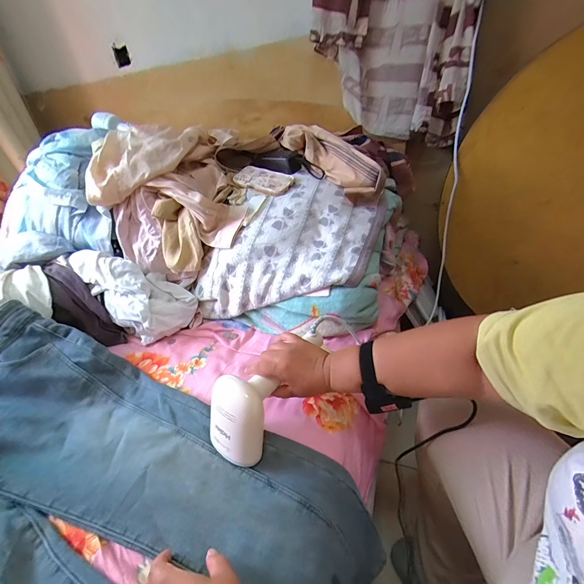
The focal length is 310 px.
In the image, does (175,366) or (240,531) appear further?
(175,366)

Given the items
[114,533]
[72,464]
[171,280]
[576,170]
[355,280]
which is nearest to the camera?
[114,533]

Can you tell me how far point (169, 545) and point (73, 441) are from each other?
0.858 feet

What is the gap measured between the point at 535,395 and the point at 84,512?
560 millimetres

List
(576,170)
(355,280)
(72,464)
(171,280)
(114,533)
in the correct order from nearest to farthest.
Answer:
(114,533), (72,464), (355,280), (171,280), (576,170)

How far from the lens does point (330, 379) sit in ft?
1.55

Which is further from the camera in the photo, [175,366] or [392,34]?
[392,34]

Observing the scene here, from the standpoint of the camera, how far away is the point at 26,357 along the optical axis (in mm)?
594

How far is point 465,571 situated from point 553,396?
20.74 inches

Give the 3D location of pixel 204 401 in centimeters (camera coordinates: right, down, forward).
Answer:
(-15.8, 20.0, 56.0)

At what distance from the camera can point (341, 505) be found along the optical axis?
45.7cm

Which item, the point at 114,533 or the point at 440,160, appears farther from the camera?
the point at 440,160

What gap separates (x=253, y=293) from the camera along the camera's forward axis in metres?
0.70

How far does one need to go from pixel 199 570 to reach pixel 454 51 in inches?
56.46

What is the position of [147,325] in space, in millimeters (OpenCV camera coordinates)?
(-317, 75, 678)

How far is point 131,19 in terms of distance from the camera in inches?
46.94

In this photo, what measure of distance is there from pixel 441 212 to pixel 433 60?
0.52m

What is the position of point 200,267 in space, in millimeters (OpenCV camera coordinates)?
(-227, -61, 765)

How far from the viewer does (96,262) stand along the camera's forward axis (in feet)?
2.41

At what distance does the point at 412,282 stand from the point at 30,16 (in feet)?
6.17

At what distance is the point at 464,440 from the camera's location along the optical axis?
0.49 metres

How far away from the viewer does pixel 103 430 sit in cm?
53.0

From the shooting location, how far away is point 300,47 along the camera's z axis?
105.2cm
